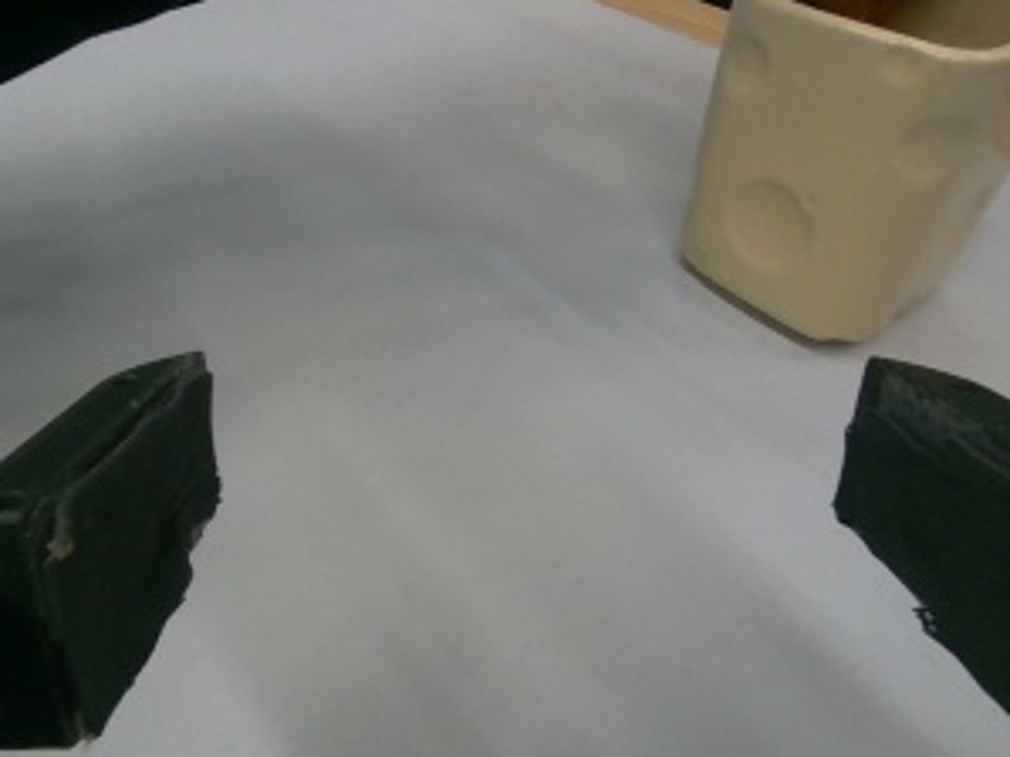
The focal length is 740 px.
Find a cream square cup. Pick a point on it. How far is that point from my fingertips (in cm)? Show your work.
Where the fingertips would meet: pixel (509, 393), depth ≈ 11.2 cm
Cream square cup: pixel (873, 119), depth ≈ 20.1 cm
Forward = object depth − fingertip depth = 20.1 − 11.2 = 8.9 cm
Right of the fingertips ≈ 10.8 cm
Down from the fingertips ≈ -7.0 cm
Total distance = √(forward² + right² + down²) = √(8.9² + 10.8² + (-7.0)²) = 15.6 cm
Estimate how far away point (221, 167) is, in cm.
36.3
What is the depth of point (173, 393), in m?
0.081
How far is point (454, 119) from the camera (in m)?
0.387
